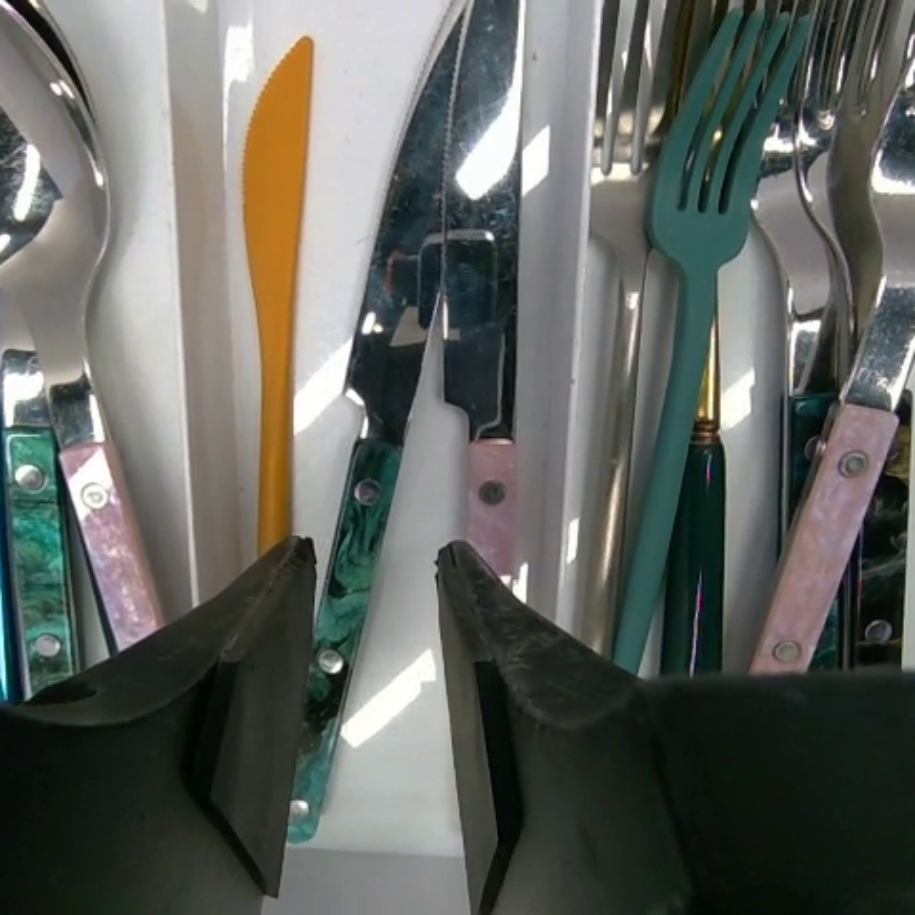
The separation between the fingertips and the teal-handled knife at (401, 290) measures 0.062 metres.
